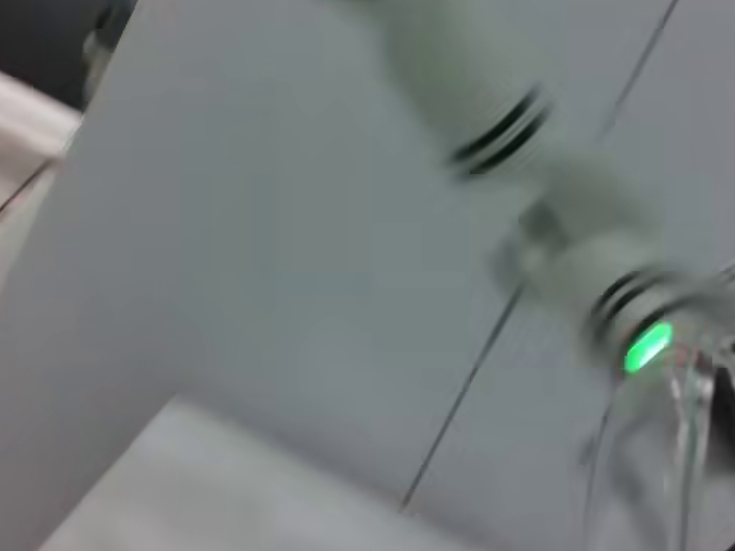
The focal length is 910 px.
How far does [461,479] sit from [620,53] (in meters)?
0.380

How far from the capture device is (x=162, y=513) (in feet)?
1.754

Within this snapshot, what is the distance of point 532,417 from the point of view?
0.787m

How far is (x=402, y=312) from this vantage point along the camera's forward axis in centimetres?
77.1

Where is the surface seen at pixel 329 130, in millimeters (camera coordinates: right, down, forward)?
(-31, -119, 747)

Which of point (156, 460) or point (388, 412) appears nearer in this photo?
point (156, 460)

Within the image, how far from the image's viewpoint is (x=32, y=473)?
78.9 cm

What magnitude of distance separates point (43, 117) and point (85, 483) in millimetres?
4833

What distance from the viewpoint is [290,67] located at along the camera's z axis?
0.739 meters

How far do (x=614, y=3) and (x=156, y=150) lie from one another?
388mm

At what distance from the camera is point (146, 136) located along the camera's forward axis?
0.749 m

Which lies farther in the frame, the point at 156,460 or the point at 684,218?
the point at 684,218

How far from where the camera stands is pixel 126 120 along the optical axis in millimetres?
747

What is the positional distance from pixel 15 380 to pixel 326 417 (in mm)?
260

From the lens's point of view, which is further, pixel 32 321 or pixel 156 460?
pixel 32 321

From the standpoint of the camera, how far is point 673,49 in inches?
29.12

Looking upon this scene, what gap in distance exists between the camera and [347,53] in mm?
737

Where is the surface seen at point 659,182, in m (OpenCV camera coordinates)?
(0.243, -0.077, 0.758)

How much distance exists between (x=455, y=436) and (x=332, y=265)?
0.181 metres

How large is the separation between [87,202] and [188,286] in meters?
0.107

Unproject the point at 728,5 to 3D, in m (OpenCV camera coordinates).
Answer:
(0.291, -0.218, 0.735)
